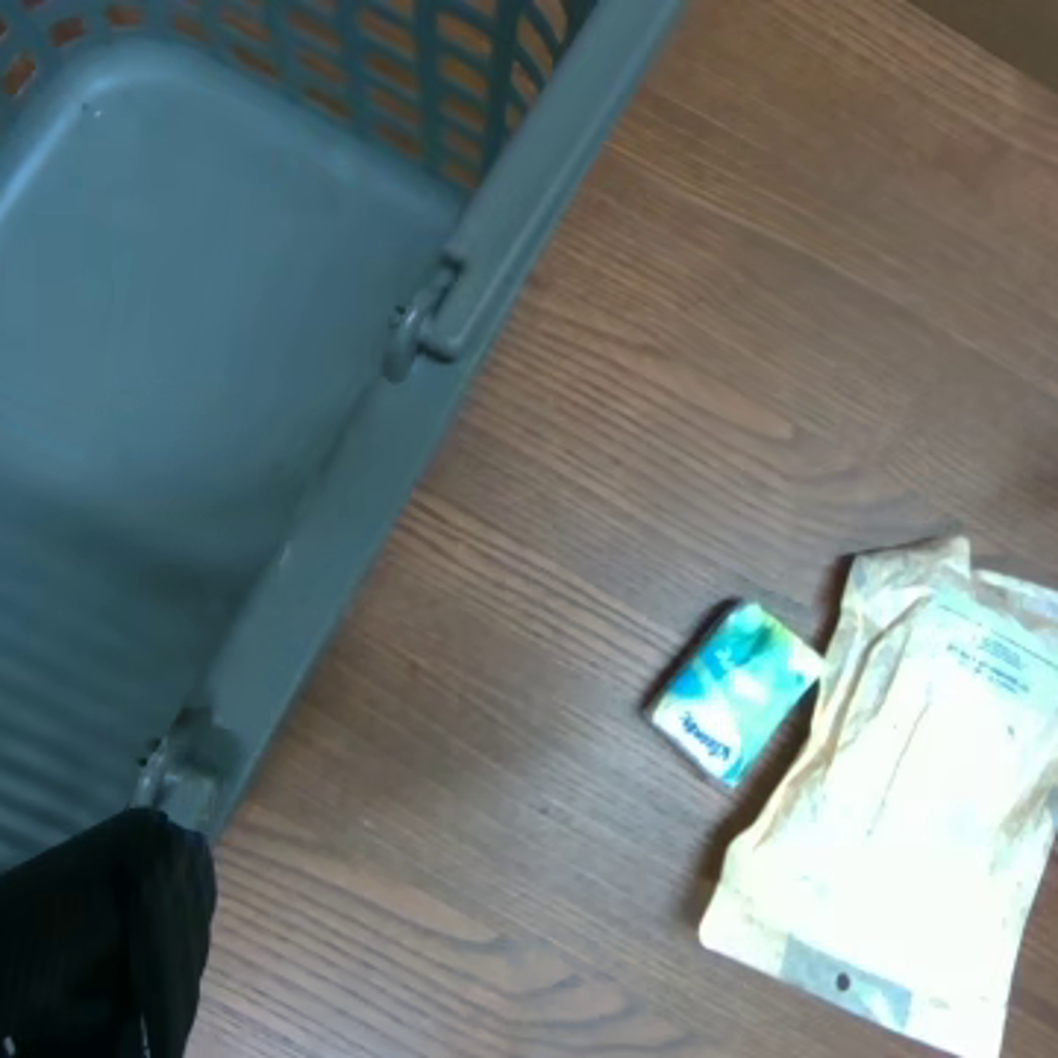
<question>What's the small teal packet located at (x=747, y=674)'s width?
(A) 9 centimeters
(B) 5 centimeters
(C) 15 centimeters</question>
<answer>(B) 5 centimeters</answer>
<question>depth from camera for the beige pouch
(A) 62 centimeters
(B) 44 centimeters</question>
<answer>(B) 44 centimeters</answer>
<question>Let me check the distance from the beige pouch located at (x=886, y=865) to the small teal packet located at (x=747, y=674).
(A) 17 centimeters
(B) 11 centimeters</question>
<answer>(B) 11 centimeters</answer>
